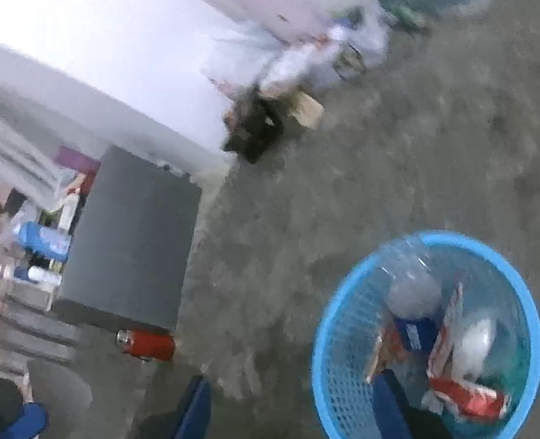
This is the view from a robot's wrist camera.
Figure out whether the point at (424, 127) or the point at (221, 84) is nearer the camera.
the point at (424, 127)

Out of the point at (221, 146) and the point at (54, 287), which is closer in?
the point at (54, 287)

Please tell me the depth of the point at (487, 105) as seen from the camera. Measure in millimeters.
approximately 599mm

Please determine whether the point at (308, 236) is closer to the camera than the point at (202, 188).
yes

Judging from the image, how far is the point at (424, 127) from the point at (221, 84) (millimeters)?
approximately 770mm

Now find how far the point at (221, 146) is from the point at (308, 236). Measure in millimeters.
approximately 629mm

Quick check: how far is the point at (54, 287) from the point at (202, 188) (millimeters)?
approximately 661mm

